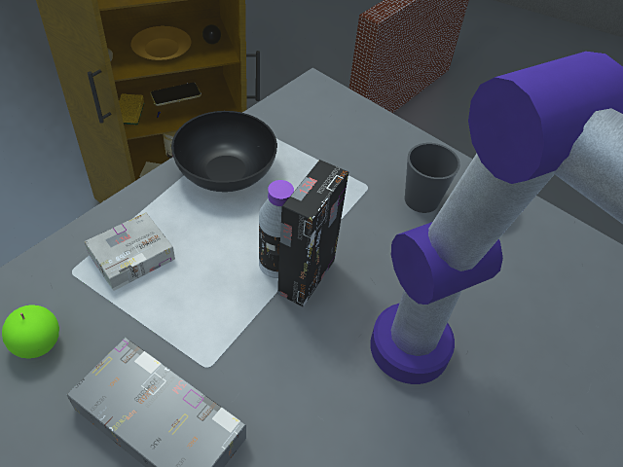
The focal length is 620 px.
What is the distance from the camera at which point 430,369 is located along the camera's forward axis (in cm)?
70.3

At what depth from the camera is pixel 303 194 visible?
674 mm

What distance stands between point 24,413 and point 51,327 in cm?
9.7

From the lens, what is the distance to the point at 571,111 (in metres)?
0.39

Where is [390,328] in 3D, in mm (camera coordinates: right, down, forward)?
(93, 112, 731)

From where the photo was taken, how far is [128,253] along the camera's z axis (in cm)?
78.0

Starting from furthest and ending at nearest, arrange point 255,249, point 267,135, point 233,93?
point 233,93 → point 267,135 → point 255,249

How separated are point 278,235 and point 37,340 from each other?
0.972ft

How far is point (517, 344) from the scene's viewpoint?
770mm

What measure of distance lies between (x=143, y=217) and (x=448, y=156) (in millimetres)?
429

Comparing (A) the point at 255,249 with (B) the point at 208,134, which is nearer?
(A) the point at 255,249

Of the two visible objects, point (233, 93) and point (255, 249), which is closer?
point (255, 249)

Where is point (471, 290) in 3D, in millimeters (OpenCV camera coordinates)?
(210, 75, 818)

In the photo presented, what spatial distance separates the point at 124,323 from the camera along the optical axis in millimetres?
748

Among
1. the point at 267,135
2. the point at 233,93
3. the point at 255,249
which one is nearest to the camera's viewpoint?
the point at 255,249

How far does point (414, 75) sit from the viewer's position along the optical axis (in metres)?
2.38

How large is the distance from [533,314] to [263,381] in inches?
14.07

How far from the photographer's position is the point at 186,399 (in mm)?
652

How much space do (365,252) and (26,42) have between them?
2.30m

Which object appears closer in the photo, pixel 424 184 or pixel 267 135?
pixel 424 184

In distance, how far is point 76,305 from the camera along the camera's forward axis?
0.76m

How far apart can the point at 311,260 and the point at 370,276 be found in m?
0.13

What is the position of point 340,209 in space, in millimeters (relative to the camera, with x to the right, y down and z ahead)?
(34, -28, 740)
